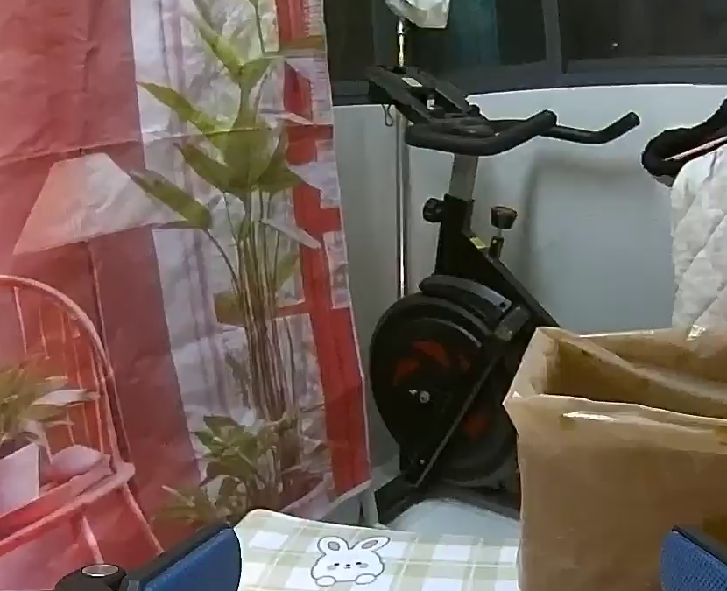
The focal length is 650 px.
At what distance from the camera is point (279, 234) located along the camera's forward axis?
3.534 feet

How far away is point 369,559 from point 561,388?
26.4cm

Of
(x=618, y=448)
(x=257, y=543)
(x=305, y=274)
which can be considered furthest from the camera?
(x=305, y=274)

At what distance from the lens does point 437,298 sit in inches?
52.31

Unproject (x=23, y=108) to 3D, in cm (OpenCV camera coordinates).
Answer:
(-47.0, -26.5, 77.8)

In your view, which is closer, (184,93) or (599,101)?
(184,93)

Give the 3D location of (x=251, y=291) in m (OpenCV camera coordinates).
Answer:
(-0.183, -0.008, 1.053)

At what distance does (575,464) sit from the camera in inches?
12.78

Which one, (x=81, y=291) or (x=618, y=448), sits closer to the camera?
(x=618, y=448)

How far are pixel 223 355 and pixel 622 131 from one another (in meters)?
0.865

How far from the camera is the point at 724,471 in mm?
286

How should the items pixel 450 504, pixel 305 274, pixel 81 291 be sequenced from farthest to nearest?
pixel 450 504
pixel 305 274
pixel 81 291

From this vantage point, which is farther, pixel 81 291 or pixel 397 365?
pixel 397 365

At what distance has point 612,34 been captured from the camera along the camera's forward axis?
125.6 centimetres

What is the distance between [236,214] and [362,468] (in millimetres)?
553

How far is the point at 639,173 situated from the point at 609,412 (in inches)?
40.34

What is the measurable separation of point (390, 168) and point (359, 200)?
4.21 inches

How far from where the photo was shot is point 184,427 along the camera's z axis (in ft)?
3.235

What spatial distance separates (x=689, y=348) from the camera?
0.440 m

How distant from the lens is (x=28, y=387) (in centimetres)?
81.3

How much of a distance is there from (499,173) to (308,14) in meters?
0.608

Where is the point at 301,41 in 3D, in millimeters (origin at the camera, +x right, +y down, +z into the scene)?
(-115, -439, 1059)

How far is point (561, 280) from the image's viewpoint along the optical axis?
1398mm
